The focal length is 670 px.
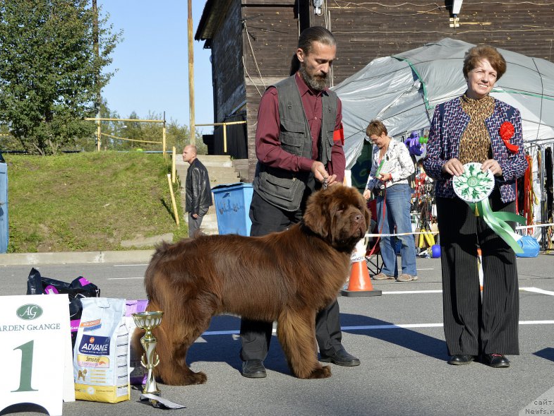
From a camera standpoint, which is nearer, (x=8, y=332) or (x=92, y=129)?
(x=8, y=332)

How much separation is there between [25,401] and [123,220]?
14.4 meters

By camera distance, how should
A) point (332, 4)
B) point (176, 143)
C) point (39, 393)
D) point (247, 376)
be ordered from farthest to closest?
point (176, 143)
point (332, 4)
point (247, 376)
point (39, 393)

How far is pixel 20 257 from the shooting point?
48.2ft

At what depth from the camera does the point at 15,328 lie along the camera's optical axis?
155 inches

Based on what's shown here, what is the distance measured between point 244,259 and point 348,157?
11.3m

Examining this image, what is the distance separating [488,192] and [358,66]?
1866 centimetres

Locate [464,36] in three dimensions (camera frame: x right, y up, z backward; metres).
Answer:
(6.28, 5.76, -22.65)

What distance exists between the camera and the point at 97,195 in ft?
64.8

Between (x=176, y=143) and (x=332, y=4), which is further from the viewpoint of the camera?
(x=176, y=143)

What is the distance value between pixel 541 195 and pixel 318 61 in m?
11.0

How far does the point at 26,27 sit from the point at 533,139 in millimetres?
17433

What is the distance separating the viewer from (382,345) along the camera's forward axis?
569cm

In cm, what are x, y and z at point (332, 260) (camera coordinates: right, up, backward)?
(37, -35, -447)

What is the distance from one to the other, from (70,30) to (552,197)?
1734 cm

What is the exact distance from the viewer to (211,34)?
35557mm

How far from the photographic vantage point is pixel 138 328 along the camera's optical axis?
443 centimetres

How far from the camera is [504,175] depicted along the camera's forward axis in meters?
4.74

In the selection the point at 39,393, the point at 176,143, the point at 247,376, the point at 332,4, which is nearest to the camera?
the point at 39,393

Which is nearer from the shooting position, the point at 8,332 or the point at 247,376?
the point at 8,332

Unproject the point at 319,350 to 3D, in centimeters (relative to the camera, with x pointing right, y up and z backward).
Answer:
(34, -114, -538)

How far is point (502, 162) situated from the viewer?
188 inches

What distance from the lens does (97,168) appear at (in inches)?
878
